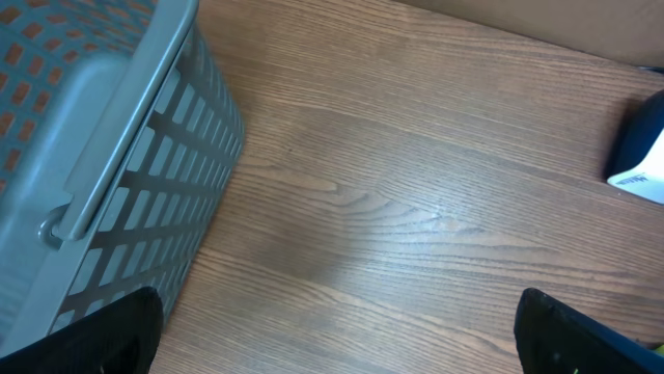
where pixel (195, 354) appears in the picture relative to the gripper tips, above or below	Below.
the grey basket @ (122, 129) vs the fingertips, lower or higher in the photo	Higher.
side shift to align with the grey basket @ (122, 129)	94 millimetres left.
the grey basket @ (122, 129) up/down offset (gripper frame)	30 millimetres up.
